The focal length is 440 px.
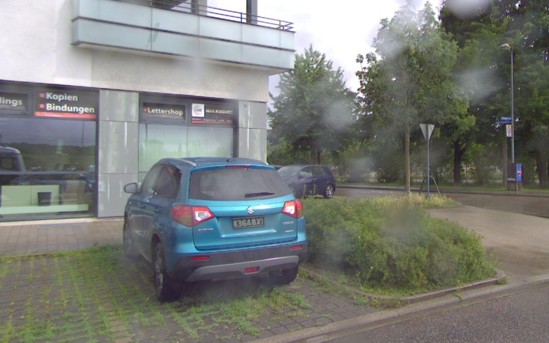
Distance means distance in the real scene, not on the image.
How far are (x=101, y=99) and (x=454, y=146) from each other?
33.6 metres

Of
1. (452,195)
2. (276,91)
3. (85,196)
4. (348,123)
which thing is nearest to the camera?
(85,196)

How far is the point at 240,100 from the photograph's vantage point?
1254 centimetres

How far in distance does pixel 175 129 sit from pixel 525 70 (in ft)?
72.2

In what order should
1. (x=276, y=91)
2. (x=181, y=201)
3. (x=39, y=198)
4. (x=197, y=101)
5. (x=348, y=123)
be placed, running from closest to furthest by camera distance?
1. (x=181, y=201)
2. (x=39, y=198)
3. (x=197, y=101)
4. (x=348, y=123)
5. (x=276, y=91)

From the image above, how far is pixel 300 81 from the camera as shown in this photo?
3233 centimetres

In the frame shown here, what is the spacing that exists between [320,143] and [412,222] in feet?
121

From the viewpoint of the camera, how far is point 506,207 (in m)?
14.1

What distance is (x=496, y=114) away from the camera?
23177mm

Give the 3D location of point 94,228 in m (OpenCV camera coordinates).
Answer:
(-4.36, 1.32, 10.87)

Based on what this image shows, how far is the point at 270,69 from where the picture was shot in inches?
527

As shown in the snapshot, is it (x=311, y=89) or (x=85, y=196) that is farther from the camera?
(x=311, y=89)

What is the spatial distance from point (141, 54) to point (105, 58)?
882 mm

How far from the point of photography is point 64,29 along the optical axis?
34.0 ft

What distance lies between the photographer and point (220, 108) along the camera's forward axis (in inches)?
492

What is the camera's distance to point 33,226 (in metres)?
10.4

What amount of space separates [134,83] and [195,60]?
175cm

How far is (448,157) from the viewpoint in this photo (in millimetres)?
42525

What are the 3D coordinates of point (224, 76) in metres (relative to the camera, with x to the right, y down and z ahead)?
(-1.41, -2.59, 12.27)

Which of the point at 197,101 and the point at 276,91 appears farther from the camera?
the point at 276,91

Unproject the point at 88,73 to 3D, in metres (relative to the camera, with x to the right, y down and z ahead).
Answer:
(-4.47, -2.28, 10.63)

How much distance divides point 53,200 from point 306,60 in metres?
25.8

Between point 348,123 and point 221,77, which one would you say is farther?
point 348,123
